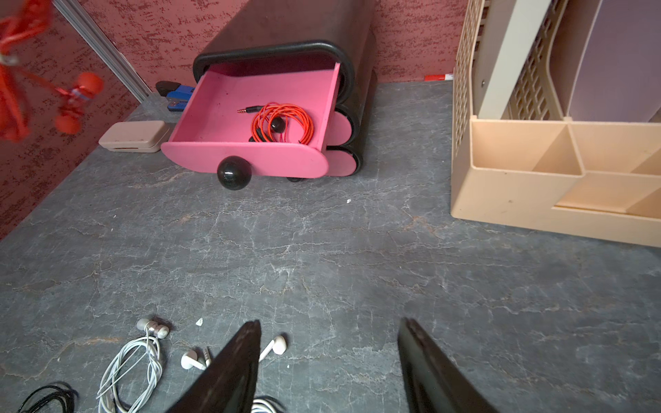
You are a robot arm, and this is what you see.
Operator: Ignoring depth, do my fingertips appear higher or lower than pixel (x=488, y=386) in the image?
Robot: Higher.
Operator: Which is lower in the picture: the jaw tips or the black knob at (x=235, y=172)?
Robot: The jaw tips.
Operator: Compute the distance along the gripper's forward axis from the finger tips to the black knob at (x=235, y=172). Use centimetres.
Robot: 13.5 cm.
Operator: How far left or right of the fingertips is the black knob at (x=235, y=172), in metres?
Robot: Left 0.083 m.
